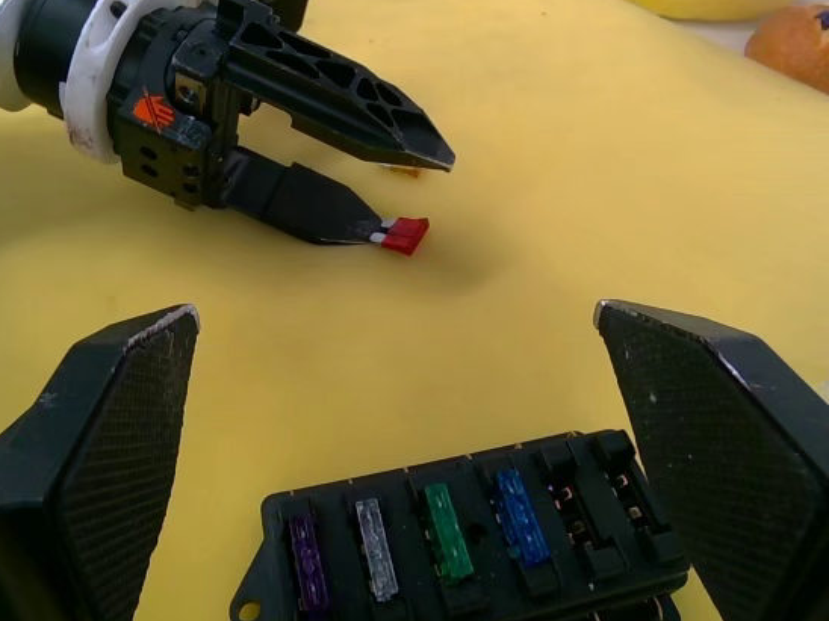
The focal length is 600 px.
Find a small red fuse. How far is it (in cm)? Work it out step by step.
Position in the image: (404, 234)
Opposite edges: (371, 236), (422, 236)
Size in the image = 422 − 371 = 51 px
True size ≈ 2.1 cm
Depth = focal length × true size ÷ size in the image = 600 × 2.1 ÷ 51 = 24.7 cm
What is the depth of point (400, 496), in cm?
15.9
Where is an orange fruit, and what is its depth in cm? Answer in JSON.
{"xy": [790, 43], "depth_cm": 33.9}
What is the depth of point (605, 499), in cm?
15.4
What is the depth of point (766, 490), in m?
0.06
